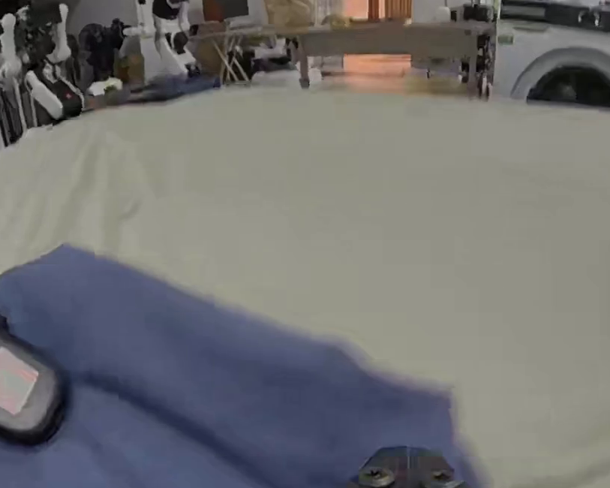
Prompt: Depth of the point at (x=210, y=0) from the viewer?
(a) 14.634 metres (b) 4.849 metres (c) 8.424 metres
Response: b

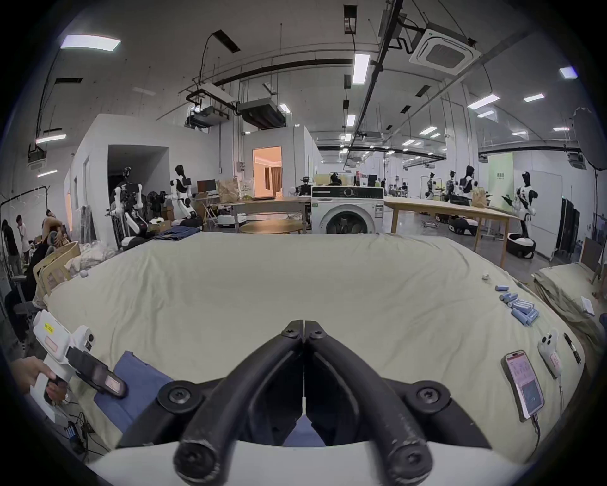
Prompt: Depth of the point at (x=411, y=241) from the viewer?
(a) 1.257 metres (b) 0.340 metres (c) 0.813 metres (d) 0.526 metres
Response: c

